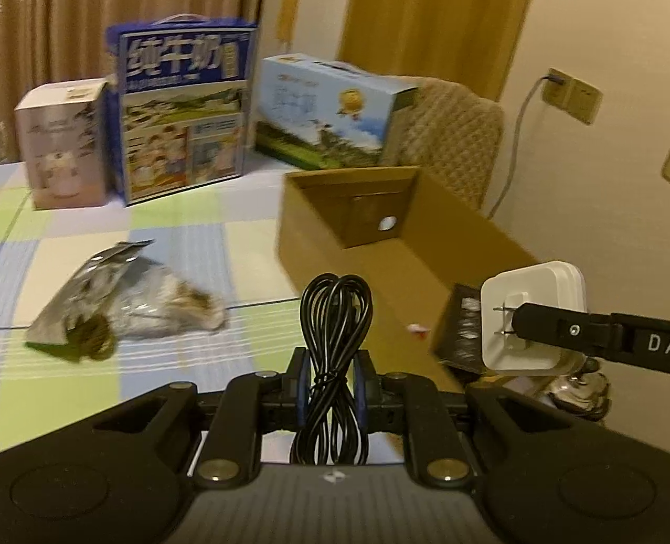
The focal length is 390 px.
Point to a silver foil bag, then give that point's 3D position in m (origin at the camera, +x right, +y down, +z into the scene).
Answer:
(87, 292), at (-0.276, 0.025, 0.376)

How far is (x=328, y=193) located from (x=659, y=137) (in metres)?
0.713

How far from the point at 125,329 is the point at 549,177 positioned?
3.167 feet

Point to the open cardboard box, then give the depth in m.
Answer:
(397, 245), 0.615 m

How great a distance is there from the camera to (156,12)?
1.140 m

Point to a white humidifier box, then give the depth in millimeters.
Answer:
(64, 140), 456 millimeters

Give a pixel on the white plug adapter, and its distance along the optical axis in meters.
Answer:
[547, 287], 0.191 meters

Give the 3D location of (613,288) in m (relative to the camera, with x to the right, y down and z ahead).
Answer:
(0.644, 0.043, 0.739)

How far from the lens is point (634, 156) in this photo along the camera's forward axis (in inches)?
25.19

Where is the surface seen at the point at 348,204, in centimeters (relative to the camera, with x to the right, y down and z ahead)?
(1.9, -9.2, 53.1)

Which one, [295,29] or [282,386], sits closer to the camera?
[282,386]

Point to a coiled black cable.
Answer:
(337, 329)

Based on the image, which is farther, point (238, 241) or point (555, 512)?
point (238, 241)

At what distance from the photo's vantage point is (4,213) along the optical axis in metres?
0.482

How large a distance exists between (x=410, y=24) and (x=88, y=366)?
34.57 inches

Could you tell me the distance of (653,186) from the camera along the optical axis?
0.610 m

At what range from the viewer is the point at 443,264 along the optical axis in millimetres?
552

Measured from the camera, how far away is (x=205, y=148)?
0.605 meters

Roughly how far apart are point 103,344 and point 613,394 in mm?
996

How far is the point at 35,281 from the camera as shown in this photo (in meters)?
0.406

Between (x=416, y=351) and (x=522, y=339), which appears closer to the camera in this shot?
(x=522, y=339)

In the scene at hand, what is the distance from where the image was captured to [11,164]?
59.0 centimetres
